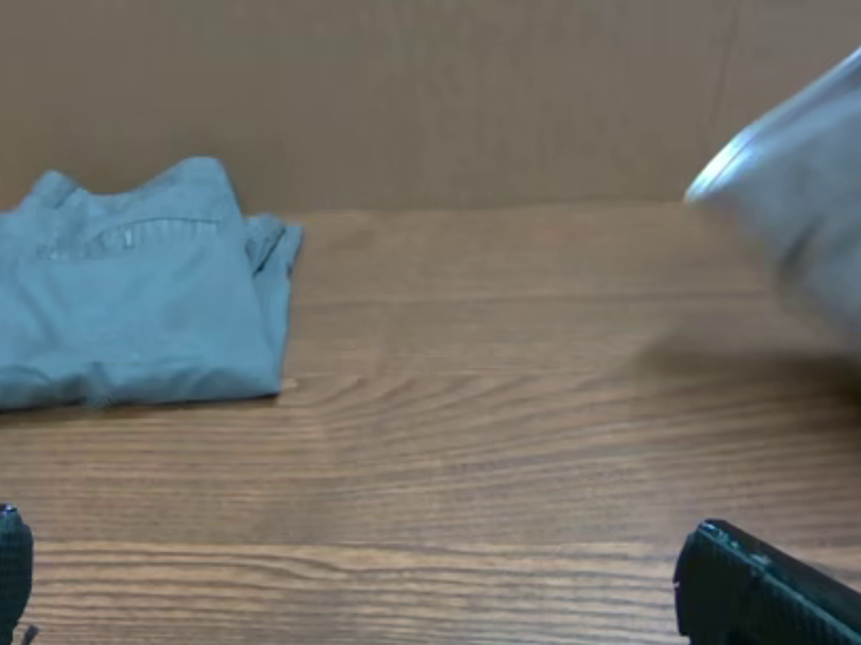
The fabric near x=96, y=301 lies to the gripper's left.
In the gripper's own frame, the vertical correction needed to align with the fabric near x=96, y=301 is 0.119 meters down.
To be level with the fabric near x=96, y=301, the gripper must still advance 0.322 meters.
